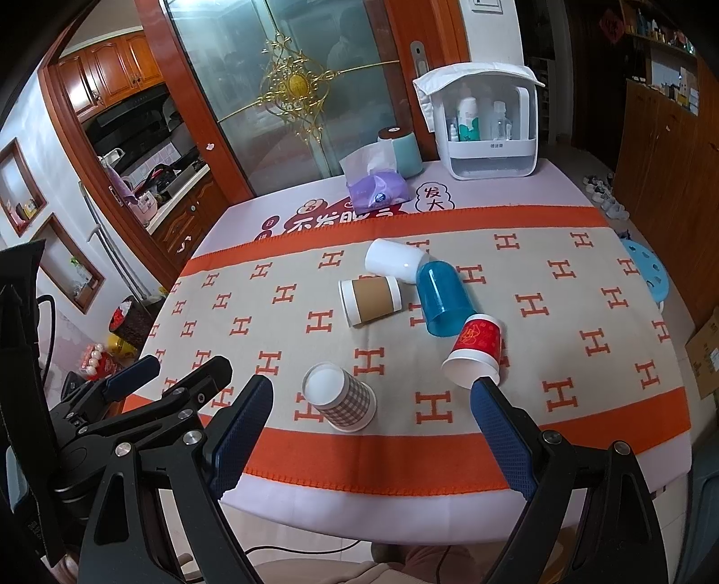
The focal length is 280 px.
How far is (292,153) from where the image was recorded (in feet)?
2.900

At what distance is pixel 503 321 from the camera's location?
395mm

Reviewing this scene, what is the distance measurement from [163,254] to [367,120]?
1.618 metres

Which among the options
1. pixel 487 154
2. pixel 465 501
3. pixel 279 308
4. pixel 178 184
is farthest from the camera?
pixel 178 184

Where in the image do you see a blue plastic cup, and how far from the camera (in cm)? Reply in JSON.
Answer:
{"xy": [443, 299], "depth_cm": 37.6}

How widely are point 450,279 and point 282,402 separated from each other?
12.47 inches

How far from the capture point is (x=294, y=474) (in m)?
0.323

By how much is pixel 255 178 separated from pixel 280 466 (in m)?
1.026

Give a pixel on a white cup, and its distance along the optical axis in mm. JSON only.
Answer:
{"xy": [396, 261], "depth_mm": 454}

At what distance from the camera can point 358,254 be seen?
55.7cm

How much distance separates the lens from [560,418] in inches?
11.21

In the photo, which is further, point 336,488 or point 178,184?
point 178,184

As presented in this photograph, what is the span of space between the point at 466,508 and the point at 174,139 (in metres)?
3.576

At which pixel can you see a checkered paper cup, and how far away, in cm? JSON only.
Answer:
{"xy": [340, 398], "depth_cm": 29.1}

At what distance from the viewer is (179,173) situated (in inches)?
70.93

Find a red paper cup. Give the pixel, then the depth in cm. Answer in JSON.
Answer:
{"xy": [474, 351], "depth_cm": 30.8}

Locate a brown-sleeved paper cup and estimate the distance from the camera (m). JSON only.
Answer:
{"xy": [371, 299], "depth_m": 0.406}

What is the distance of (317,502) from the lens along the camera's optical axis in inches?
11.58

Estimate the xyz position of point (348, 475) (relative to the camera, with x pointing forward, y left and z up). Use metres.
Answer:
(0.311, 0.027, -0.220)

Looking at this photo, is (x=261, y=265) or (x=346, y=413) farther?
(x=261, y=265)

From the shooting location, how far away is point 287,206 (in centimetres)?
76.9

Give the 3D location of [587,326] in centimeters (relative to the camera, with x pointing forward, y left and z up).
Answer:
(34.8, -35.9, -3.4)
